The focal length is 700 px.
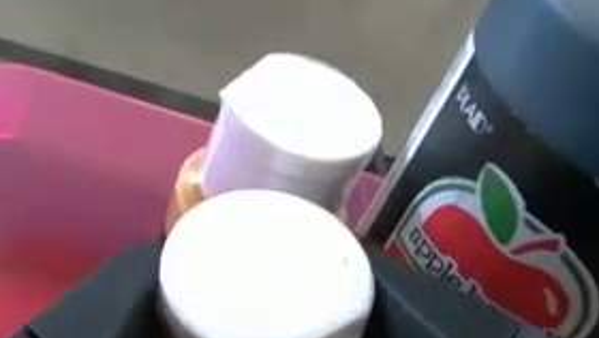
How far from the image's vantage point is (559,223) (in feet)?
0.30

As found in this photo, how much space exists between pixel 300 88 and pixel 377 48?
6.394 ft

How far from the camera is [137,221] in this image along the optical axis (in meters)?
0.16

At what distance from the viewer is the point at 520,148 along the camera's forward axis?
0.09 m

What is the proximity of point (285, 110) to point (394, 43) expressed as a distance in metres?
2.00

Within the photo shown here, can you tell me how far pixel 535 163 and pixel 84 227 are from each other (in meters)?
0.12

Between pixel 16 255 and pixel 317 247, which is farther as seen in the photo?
pixel 16 255

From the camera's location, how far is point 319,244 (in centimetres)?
9.2

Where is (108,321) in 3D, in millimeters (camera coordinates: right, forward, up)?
(-21, 75, -17)

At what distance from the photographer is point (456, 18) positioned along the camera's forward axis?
229.3cm

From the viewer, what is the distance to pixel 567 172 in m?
0.09

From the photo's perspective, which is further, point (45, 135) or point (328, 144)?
point (45, 135)

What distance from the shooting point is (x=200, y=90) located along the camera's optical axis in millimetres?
1644

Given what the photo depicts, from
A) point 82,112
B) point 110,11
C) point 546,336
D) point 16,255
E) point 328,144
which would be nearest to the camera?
point 546,336

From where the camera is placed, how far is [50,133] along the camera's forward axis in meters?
0.15

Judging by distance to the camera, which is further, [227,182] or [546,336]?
[227,182]

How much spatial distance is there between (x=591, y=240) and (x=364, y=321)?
3.0 cm

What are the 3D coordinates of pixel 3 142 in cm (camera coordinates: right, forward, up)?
(-6.6, 14.7, 0.6)

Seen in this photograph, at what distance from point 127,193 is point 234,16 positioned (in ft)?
5.98

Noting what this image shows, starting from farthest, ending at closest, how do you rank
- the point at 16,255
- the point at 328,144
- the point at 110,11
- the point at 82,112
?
the point at 110,11 > the point at 16,255 > the point at 82,112 > the point at 328,144

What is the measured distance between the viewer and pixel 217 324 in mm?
81

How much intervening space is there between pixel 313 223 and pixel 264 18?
1.92 m

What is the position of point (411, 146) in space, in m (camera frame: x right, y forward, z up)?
(0.017, 0.112, 0.004)
